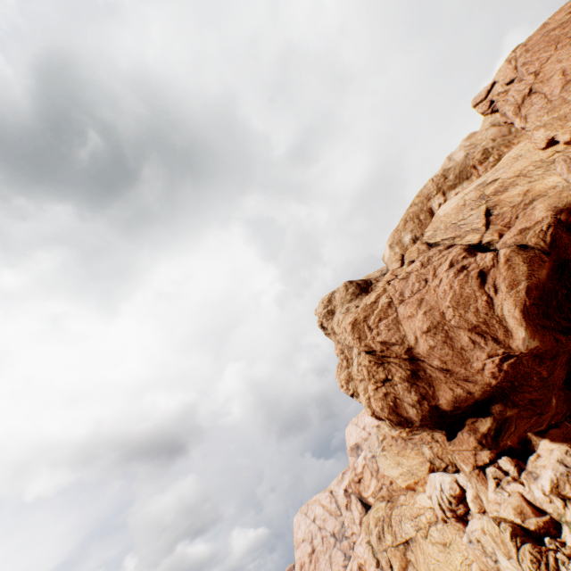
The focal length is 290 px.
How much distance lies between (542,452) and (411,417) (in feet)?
131

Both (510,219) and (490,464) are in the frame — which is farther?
(490,464)

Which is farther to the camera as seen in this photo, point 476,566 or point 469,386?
point 476,566

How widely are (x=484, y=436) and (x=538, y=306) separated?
11.4 m

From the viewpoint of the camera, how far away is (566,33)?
2252cm

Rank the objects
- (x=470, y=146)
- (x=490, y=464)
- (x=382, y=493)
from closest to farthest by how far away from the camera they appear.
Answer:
(x=470, y=146)
(x=490, y=464)
(x=382, y=493)

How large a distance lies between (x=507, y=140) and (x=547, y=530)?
5077cm

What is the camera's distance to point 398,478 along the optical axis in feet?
233

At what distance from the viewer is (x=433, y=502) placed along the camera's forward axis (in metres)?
57.8

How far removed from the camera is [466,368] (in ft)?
69.2

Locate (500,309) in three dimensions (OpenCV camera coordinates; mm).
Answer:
(14468, 1594, 19250)

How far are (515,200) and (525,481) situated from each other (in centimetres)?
4685

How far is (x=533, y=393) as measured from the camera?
20781mm

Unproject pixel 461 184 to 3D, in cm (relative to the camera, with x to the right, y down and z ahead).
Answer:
(2014, -1157, 3262)

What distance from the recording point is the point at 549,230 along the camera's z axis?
19141 mm

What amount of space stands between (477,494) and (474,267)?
4998cm

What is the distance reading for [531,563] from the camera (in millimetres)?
35125

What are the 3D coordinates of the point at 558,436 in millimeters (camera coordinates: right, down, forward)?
(43259, 24001, 45312)

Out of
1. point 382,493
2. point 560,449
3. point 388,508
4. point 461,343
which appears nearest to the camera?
point 461,343

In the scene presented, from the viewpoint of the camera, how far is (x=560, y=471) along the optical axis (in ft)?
132

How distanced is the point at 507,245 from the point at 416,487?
71.4 metres

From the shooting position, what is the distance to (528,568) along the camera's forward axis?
35375mm
